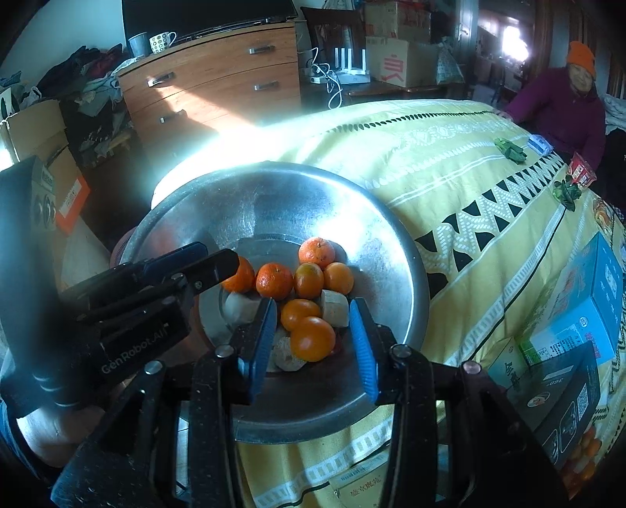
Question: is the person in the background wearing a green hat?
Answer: no, it's orange

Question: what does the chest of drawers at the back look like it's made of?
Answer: wood, by the look of it

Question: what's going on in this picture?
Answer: a black gripper is held over a round bowl with orange fruit and pale chunks in it, on a bed with a yellow patterned cover, while someone in an orange hat sits in the background.

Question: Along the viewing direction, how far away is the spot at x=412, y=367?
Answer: It's 66 millimeters away.

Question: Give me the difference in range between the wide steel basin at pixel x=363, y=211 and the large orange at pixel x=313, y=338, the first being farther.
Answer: My estimate is 78 millimeters.

